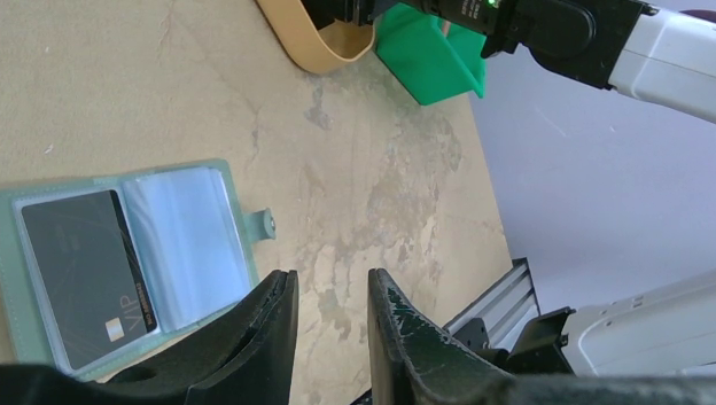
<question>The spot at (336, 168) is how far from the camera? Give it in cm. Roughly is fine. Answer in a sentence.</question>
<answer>In camera coordinates, the spot at (336, 168) has a depth of 46 centimetres.</answer>
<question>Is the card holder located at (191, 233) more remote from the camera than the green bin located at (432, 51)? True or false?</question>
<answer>false</answer>
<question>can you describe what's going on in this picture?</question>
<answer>a gripper's dark jaws are over a beige, marbled-looking tabletop with an open card holder on the left. there are a tan container and a green one near the top, along with part of another robot arm. a pale surface and some white and black equipment show on the right.</answer>
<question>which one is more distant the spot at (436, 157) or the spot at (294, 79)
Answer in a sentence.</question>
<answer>Between the spot at (436, 157) and the spot at (294, 79), the greater distance from the camera belongs to the spot at (436, 157).</answer>
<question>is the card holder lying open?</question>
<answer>yes, it's open</answer>
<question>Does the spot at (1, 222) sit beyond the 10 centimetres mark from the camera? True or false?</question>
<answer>true</answer>
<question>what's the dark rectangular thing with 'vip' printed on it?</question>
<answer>it's a plastic card, like a bank or membership card.</answer>
